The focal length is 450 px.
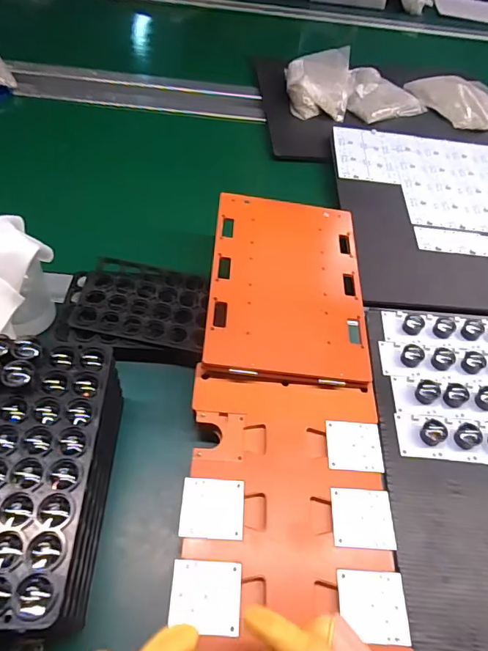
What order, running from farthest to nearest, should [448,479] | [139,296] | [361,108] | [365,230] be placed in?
[361,108], [365,230], [139,296], [448,479]

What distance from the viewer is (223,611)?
1.020 ft

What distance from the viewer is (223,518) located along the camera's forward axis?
1.137 ft

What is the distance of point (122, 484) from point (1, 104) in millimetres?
701

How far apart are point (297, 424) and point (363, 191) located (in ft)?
1.306

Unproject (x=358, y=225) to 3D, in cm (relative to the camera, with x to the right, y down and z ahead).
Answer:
(15.6, -13.6, 61.3)

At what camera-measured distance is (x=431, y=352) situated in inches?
19.27

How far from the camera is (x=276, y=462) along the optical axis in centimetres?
37.9

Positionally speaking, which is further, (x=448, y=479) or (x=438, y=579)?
(x=448, y=479)

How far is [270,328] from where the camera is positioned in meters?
0.437

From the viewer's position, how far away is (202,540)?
1.101 feet

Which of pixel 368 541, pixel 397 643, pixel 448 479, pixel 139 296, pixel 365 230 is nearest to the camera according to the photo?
pixel 397 643

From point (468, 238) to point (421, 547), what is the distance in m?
0.411

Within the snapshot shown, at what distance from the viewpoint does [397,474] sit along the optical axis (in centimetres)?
40.9

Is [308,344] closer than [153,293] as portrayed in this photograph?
Yes

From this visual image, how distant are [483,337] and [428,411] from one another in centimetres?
13.1

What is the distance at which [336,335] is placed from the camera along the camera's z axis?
1.461 ft

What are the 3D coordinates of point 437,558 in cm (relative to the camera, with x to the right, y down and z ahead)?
(15.9, 19.3, 37.1)

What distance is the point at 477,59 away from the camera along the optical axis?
1463 mm

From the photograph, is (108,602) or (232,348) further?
(232,348)

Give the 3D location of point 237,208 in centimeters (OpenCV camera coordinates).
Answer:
(-0.8, -13.5, 52.0)

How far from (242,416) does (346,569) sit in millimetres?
144

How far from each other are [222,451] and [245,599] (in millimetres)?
110
